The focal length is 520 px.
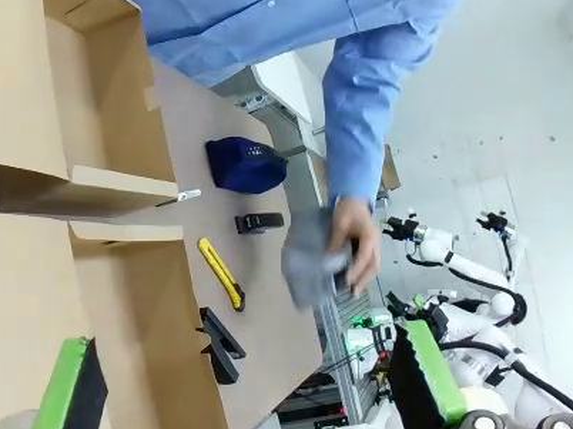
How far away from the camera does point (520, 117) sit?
3302mm

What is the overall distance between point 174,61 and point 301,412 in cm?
171.5

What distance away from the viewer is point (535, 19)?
335.6 centimetres

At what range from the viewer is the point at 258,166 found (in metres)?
0.89

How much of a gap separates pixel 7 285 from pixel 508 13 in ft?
12.86

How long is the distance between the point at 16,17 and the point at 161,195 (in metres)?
0.23

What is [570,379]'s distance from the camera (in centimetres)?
289.8

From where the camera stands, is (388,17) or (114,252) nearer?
(114,252)

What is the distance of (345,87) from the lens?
87.2cm

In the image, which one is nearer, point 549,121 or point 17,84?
point 17,84

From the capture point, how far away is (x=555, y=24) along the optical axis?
330.9cm

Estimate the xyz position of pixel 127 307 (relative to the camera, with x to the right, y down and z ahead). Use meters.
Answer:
(-0.173, 0.102, 0.542)

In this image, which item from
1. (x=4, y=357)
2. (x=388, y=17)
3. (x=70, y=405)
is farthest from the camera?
(x=388, y=17)

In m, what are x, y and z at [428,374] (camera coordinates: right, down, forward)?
(0.034, 0.037, 0.115)

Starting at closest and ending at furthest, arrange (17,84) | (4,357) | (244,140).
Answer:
(4,357) < (17,84) < (244,140)

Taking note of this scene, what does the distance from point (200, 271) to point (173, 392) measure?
22.5cm

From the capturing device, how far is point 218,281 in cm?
78.4

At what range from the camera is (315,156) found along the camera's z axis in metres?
2.24

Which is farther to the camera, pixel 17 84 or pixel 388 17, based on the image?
pixel 388 17

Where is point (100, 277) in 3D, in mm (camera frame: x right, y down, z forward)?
(-193, 66, 513)

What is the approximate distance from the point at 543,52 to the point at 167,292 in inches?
143.10

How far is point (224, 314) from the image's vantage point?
76.6cm

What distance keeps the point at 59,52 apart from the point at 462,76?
134.14 inches
